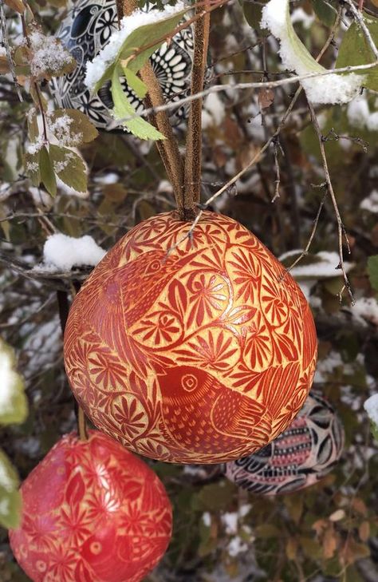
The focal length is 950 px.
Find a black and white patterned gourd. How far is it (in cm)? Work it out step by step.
Pixel: (293, 453)
Opposite edges: (242, 488), (339, 419)
Size in the image = sqrt((339 - 242)^2 + (488 - 419)^2) = 119 px
Actual size: about 6.1 cm
Distance from the camera = focal length * actual size / size in the image = 950 * 6.1 / 119 = 48.7 cm
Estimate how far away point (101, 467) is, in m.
0.43
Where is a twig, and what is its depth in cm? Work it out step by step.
Pixel: (265, 144)
Opposite edges: (167, 254), (340, 7)
Size in the image = sqrt((340 - 167)^2 + (254 - 7)^2) = 302 px
Actual size: about 10.6 cm
Distance from the camera = focal length * actual size / size in the image = 950 * 10.6 / 302 = 33.3 cm
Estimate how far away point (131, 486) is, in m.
0.43
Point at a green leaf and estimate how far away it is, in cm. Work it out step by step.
Pixel: (138, 43)
Opposite edges: (94, 88), (184, 10)
Size in the image = sqrt((184 - 94)^2 + (88 - 10)^2) = 119 px
Actual size: about 3.7 cm
Distance from the camera = focal length * actual size / size in the image = 950 * 3.7 / 119 = 29.5 cm
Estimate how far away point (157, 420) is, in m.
0.34
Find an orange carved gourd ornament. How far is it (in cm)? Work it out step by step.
Pixel: (191, 341)
Opposite edges: (86, 281), (299, 408)
Size in the image = sqrt((299 - 86)^2 + (408 - 281)^2) = 248 px
Actual size: about 9.1 cm
Distance from the camera = focal length * actual size / size in the image = 950 * 9.1 / 248 = 34.9 cm
